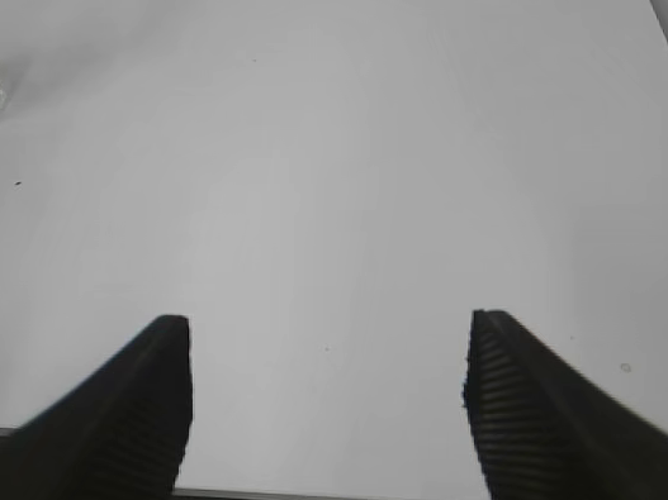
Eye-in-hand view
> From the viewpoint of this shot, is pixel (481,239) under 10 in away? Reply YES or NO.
NO
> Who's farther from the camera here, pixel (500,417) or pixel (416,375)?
Pixel (416,375)
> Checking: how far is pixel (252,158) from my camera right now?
18.1 in
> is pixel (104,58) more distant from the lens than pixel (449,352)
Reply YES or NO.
YES
